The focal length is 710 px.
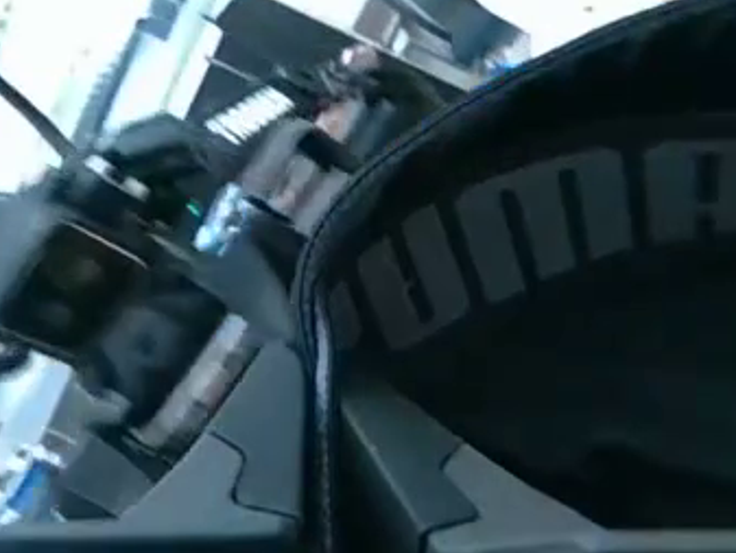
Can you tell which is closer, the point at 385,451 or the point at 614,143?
the point at 385,451

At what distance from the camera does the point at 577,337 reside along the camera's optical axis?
0.518 ft

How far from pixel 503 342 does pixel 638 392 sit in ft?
0.096

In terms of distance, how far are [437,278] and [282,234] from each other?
82 millimetres

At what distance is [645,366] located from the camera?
0.159 metres

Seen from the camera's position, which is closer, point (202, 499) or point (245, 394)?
point (202, 499)

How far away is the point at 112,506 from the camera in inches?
8.34

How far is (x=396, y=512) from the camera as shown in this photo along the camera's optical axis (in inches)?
2.68

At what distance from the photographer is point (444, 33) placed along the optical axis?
3.472 metres

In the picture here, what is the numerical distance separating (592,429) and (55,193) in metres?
0.166

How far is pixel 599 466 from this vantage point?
0.513ft

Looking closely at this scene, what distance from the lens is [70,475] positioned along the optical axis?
8.40 inches

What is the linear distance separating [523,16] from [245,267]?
65.54 inches

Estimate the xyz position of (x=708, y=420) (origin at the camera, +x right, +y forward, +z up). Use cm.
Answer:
(6.8, 15.9, -2.9)

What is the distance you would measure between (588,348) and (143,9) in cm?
493.9

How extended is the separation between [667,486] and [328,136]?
13.9cm

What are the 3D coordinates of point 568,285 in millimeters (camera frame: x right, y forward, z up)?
(40, 154, -2)

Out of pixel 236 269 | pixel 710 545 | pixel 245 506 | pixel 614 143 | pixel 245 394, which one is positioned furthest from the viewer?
pixel 236 269

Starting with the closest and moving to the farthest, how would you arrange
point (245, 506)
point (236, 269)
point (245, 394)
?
point (245, 506) < point (245, 394) < point (236, 269)

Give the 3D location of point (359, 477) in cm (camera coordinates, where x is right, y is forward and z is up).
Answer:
(-0.1, 7.9, -2.2)

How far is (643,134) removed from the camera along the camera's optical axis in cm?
14.2

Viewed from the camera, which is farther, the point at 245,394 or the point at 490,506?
the point at 245,394

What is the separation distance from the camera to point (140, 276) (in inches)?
9.18
